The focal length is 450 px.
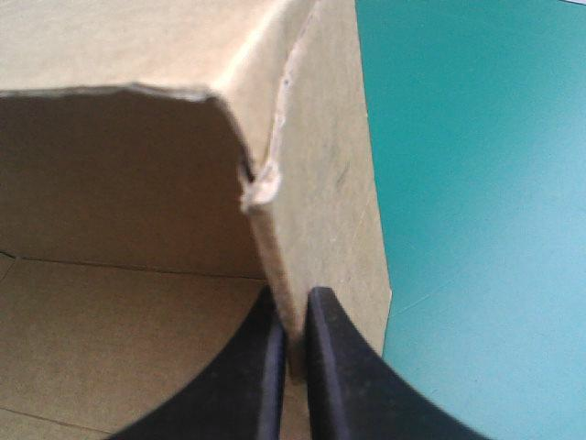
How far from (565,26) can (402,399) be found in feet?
1.26

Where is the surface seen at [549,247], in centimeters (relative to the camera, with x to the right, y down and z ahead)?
(14.1, 2.6, 24.9)

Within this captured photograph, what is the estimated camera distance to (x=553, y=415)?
0.20 meters

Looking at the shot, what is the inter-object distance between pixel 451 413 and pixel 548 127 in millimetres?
193

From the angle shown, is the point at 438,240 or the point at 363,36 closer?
the point at 438,240

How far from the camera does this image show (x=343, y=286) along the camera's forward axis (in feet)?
0.46

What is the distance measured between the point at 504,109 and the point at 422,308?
160mm

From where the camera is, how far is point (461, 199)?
28.1 centimetres

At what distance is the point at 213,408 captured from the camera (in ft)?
0.22

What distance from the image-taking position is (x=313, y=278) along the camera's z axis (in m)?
0.11

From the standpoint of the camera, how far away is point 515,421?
204mm

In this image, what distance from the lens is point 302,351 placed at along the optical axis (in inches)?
4.11

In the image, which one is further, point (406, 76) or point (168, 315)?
point (406, 76)

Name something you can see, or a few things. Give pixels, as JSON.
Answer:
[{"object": "box", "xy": [120, 156]}]

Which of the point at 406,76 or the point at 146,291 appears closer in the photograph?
the point at 146,291

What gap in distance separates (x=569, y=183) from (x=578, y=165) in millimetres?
15

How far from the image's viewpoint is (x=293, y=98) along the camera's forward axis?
0.09 meters

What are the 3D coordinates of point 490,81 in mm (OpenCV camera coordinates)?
(147, -87, 338)
